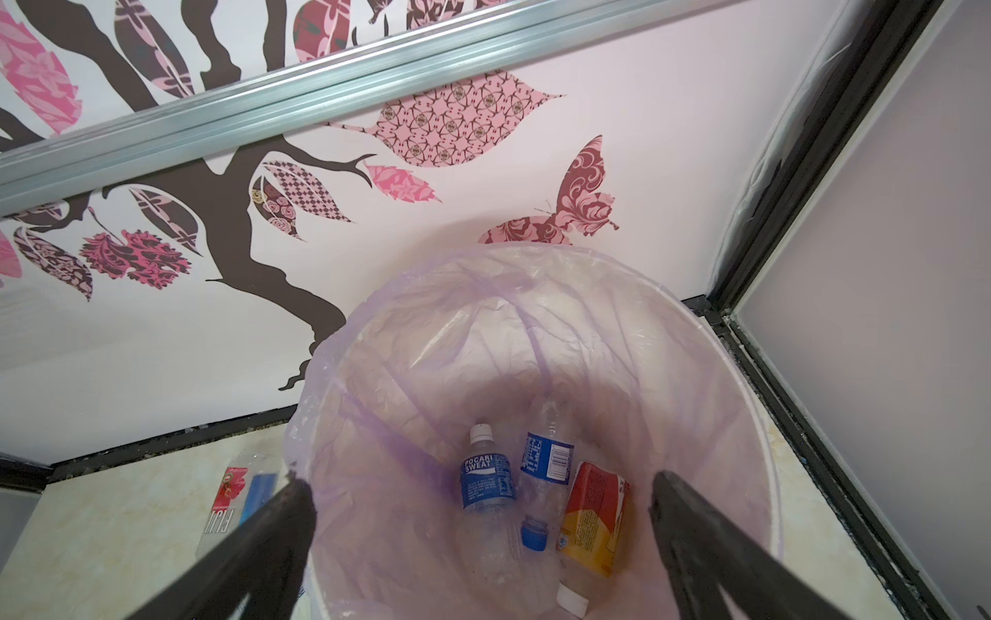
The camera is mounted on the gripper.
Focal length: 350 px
Measured from the camera, what are the coordinates of the bottle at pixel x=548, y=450 along x right, y forward, z up? Please use millimeters.
78, 400, -169
